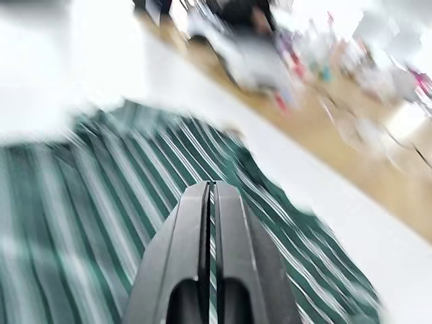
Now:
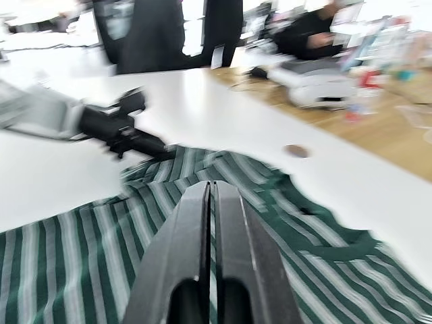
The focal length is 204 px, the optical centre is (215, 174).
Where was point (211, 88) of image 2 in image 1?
[150, 44]
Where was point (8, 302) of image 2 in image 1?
out of view
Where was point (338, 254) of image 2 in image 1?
hidden
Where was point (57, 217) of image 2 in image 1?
out of view
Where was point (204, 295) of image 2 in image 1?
on the gripper
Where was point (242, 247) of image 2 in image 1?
on the gripper
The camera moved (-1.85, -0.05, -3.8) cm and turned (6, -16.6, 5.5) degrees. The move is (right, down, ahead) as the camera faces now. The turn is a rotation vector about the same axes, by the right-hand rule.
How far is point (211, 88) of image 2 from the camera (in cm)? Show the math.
In image 1: (150, 44)
Lens distortion: small
With the camera's turn undone = (150, 44) rotated by (-6, 16.6, -5.5) degrees = (203, 81)
Disparity in x = 203 - 211 = -8 px, too small to triangulate
Depth: about 69.9 cm
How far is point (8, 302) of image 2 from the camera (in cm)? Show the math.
In image 1: out of view, so can't triangulate
Depth: about 17.8 cm
